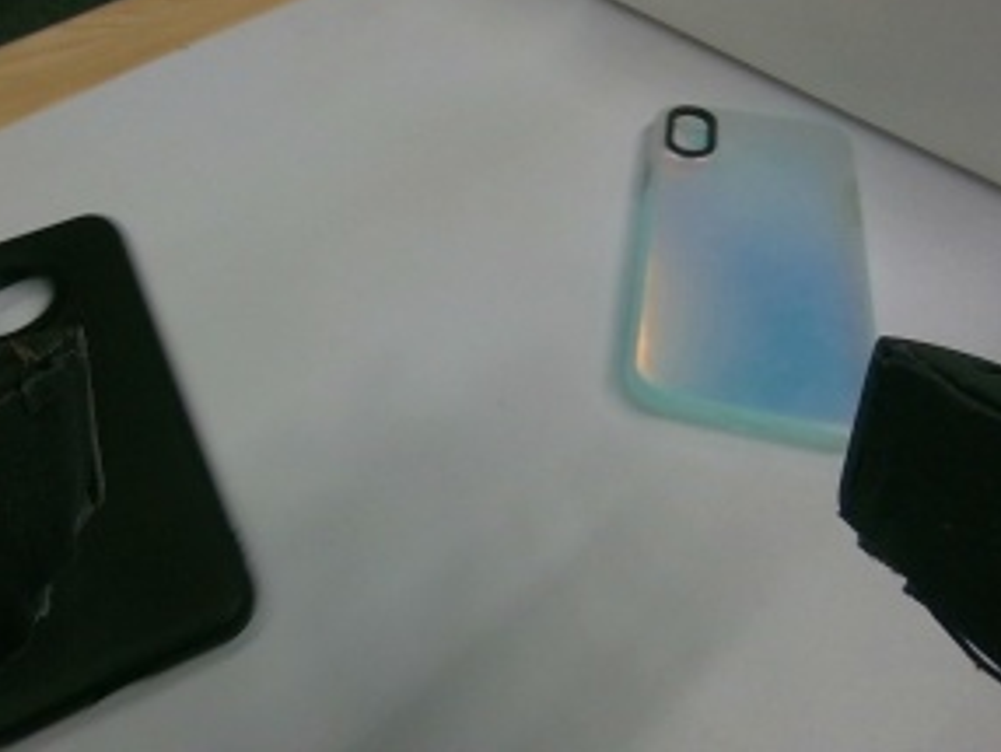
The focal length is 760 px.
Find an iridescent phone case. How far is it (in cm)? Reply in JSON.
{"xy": [747, 348], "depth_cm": 24.5}
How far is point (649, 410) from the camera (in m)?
0.232
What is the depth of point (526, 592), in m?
0.200
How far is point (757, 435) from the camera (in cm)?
22.6
